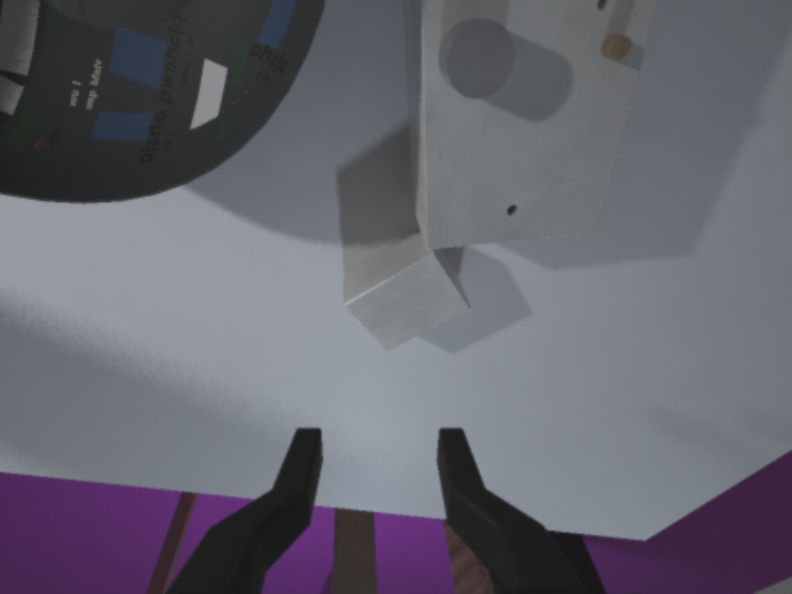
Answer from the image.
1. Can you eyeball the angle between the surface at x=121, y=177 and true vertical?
Approx. 12 degrees
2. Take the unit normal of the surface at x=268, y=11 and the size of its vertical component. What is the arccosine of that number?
Approx. 43 degrees
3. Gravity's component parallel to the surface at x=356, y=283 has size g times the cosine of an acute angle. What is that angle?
Approx. 0 degrees
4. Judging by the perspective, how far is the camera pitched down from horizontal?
Approx. 53 degrees
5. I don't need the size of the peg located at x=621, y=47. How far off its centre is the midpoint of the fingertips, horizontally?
Approx. 16 cm
